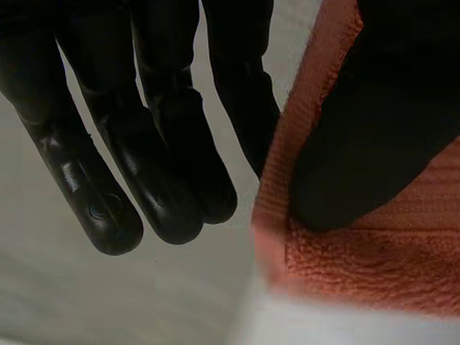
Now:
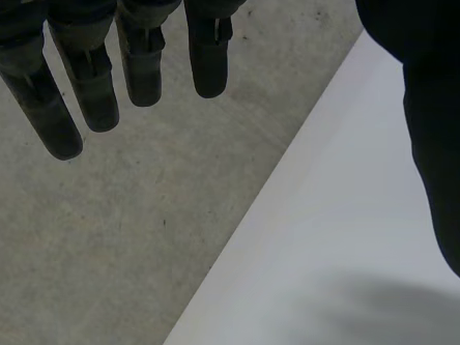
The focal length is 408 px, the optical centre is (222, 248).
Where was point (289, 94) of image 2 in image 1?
out of view
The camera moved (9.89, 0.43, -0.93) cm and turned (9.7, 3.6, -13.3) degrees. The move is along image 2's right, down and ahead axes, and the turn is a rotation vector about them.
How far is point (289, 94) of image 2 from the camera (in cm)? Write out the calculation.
Match in image 1: out of view, so can't triangulate
Depth: about 65.3 cm
